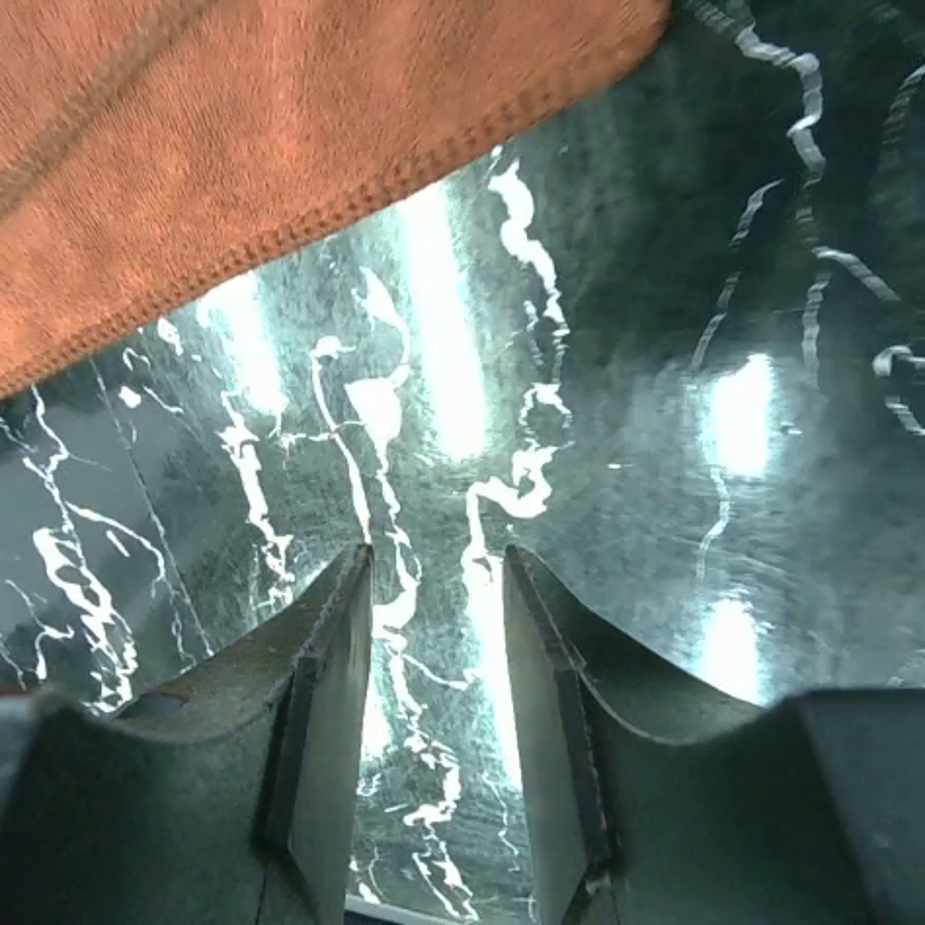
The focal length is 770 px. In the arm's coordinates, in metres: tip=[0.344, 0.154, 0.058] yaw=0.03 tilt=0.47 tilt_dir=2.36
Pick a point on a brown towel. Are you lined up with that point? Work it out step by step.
Brown towel: pixel (49, 164)
Spot straight below the gripper: (506, 443)
Offset right in the picture ≈ -0.113 m
Offset up in the picture ≈ 0.062 m
Picture right, in the arm's axes = (cos(yaw), sin(yaw)) = (cos(0.03), sin(0.03)) = (1.000, 0.030)
Picture up, in the arm's axes = (-sin(yaw), cos(yaw)) = (-0.030, 1.000)
Move = offset right × picture right + offset up × picture up = -0.113 × (1.000, 0.030) + 0.062 × (-0.030, 1.000) = (-0.115, 0.059) m
Target = tip + move = (0.344, 0.154) + (-0.115, 0.059) = (0.229, 0.213) m
Length of the move = √((-0.115)² + 0.059²) = 0.129 m
Lined up (within 0.02 m)? 0.129 ≥ 0.02, so no
